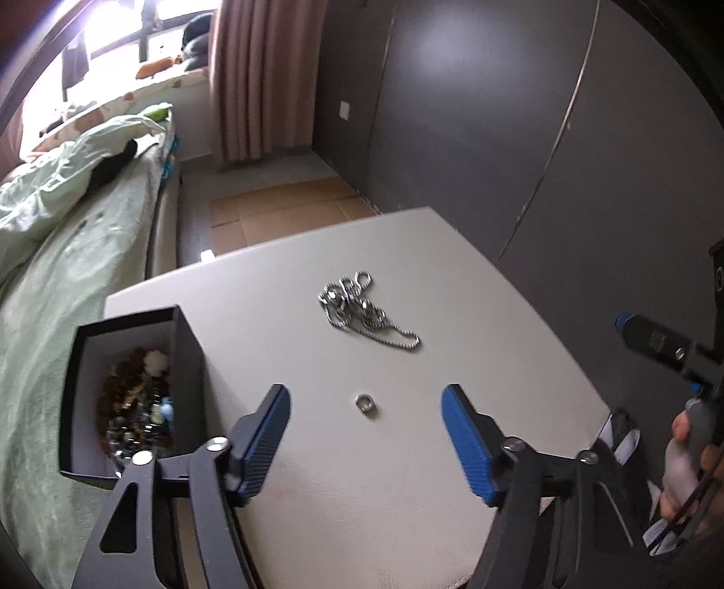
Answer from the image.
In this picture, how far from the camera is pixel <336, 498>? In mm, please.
151 millimeters.

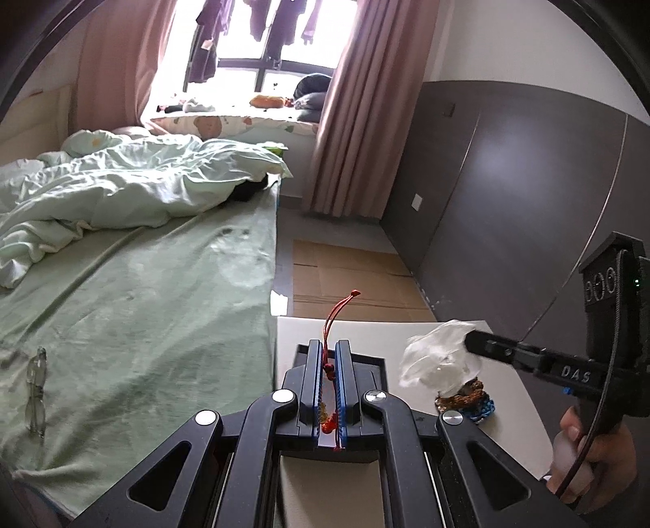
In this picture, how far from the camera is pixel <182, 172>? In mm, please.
558 millimeters.

